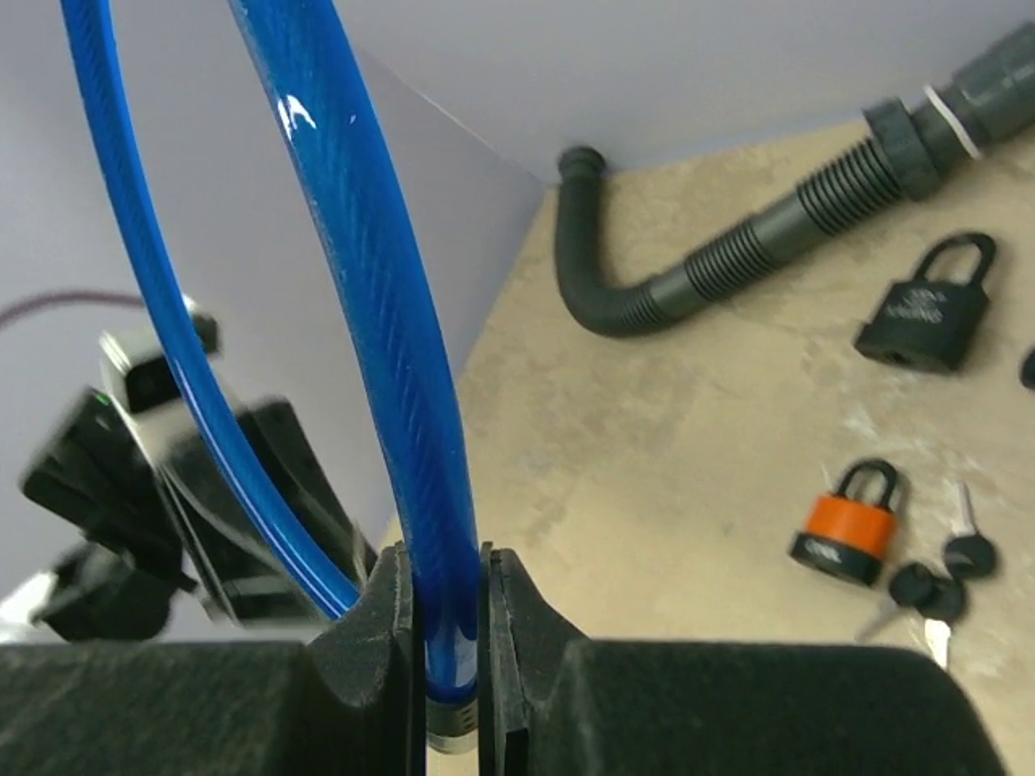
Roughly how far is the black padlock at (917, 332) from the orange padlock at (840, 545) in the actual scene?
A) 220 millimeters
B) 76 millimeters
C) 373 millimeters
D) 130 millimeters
D
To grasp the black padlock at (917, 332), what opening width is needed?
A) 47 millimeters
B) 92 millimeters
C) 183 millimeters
A
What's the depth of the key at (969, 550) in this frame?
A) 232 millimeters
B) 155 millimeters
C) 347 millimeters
C
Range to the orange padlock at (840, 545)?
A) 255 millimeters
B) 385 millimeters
B
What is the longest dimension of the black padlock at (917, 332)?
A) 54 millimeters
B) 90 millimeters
B
